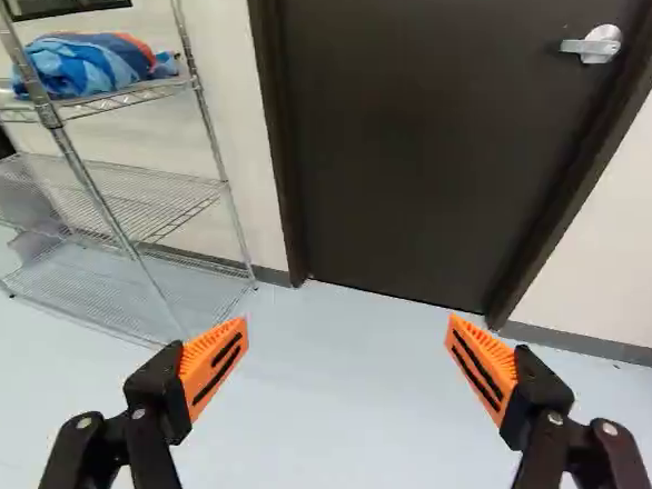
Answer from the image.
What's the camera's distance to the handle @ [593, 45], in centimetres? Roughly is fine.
53 cm
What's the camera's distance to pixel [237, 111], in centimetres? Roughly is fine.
86 cm
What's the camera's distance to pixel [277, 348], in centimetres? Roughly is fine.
103 cm
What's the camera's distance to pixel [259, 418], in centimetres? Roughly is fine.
83 cm
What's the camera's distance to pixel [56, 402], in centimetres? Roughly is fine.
89 cm
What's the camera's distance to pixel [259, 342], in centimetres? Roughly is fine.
106 cm
